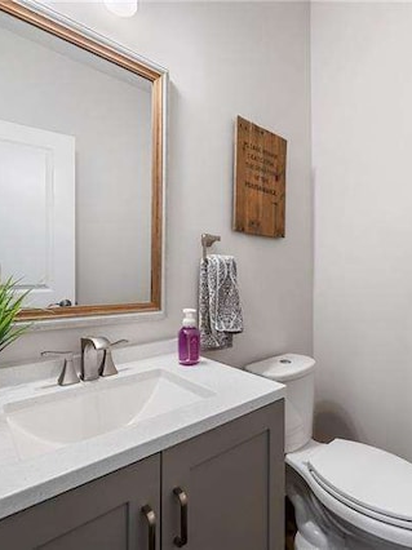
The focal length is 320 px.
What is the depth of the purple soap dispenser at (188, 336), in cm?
106.8
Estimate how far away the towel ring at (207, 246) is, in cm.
127.4
